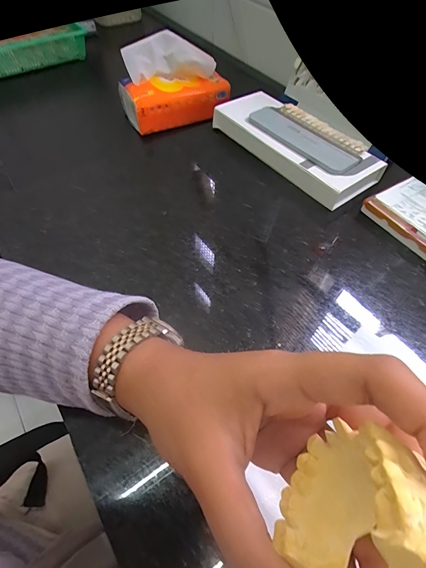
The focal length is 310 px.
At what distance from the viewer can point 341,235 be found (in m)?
0.323

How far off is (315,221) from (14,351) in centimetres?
29.6

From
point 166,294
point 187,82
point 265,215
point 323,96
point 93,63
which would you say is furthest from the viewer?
point 93,63

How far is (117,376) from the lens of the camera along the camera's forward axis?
0.160 meters

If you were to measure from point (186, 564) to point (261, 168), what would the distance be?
383 mm

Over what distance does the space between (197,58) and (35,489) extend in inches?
25.28

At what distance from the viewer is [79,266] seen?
0.984ft

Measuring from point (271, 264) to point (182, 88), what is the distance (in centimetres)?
39.2

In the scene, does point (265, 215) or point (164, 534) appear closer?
point (164, 534)

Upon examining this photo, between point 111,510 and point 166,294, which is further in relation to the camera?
point 166,294

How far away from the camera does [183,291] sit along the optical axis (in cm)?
28.1

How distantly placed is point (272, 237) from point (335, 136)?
167 millimetres

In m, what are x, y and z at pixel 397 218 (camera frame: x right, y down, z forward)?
(0.191, -0.068, 0.319)

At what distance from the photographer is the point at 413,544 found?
0.225 ft

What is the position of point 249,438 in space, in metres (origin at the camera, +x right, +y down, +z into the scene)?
(0.015, 0.061, 0.123)

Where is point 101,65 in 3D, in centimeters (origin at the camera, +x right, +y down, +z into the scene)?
(-28.8, -56.7, 79.8)

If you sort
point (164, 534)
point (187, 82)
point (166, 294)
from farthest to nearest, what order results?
point (187, 82) > point (166, 294) > point (164, 534)

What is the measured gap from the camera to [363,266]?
302mm

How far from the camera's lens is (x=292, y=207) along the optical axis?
1.150 ft

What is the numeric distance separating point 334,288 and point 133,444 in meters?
0.212

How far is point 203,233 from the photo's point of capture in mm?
316

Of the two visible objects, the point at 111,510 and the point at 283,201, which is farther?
the point at 283,201

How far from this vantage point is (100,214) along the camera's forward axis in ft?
1.041
